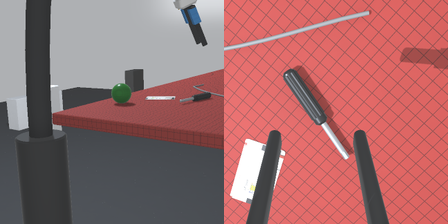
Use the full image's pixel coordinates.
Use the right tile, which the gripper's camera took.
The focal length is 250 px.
Query: How far left or right should I steer the arm to line up with the screwdriver? Tell me briefly.
Result: 0.7 cm left or so.
Query: Where along the depth axis is the card, counting from the camera? Tell me briefly.
Result: It's roughly 32.7 cm from the lens.
Query: The card on the left side of the tool?
Result: yep
